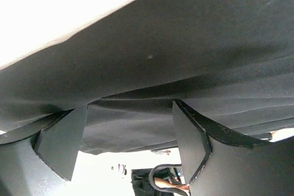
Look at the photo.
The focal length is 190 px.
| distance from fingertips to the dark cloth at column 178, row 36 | 79 millimeters |
